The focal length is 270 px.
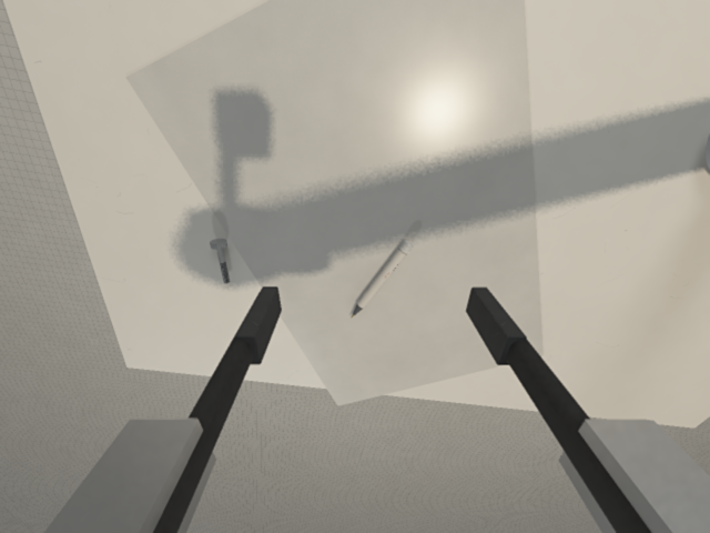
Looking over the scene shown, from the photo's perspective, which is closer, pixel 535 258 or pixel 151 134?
pixel 151 134

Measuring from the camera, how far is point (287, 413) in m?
1.48

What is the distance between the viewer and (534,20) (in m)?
0.18

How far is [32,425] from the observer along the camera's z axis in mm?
1517

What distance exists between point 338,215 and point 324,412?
150.6 cm

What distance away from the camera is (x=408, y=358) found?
33.1 centimetres

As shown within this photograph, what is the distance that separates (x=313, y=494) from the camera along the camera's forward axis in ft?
6.33

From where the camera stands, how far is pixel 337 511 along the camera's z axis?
2062mm

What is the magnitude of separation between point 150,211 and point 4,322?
5.419 feet

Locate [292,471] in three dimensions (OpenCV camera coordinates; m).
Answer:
(-0.418, 1.363, 1.773)

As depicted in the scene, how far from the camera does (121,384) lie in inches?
53.39

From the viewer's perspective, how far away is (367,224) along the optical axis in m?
0.25

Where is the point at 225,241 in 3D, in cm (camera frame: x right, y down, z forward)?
(-12.1, -2.3, 24.9)

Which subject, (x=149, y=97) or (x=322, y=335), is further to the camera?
(x=322, y=335)

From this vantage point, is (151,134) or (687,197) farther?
(687,197)

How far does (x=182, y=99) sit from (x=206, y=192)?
0.228ft

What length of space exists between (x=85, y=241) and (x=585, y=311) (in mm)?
524
